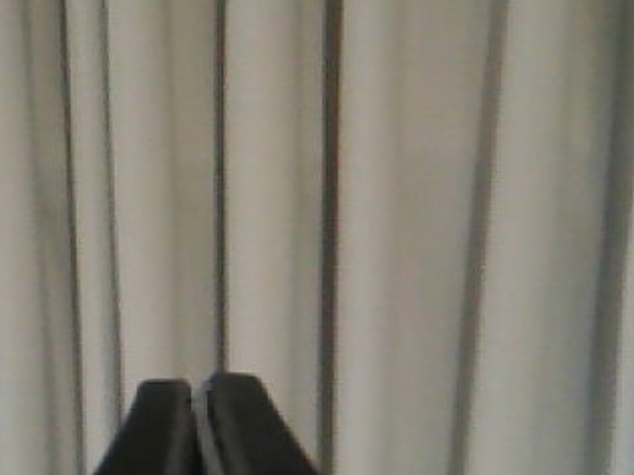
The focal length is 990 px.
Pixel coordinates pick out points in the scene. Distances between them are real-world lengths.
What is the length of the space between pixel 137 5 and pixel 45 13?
0.101 meters

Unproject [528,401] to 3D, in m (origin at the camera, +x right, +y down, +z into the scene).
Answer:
(0.210, 0.164, 1.046)

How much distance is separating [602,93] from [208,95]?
381 mm

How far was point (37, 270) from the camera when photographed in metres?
0.963

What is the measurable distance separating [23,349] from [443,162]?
457 millimetres

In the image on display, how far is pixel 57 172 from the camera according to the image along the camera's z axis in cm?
95.8

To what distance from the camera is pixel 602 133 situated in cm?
102.0

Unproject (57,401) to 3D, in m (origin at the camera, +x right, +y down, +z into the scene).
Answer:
(-0.270, 0.172, 1.026)

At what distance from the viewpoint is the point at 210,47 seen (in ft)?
3.131

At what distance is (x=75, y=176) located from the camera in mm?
932

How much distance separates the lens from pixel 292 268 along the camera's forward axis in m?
0.995

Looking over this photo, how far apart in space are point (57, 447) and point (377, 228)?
1.345 ft

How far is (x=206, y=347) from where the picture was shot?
1038 mm

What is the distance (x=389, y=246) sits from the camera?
97.4 cm

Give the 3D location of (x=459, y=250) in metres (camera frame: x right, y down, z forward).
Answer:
(0.144, 0.013, 1.039)

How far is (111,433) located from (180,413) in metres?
0.938

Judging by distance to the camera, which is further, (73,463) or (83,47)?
(73,463)

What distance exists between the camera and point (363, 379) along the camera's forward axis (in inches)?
39.88

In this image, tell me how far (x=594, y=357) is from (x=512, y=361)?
4.21 inches
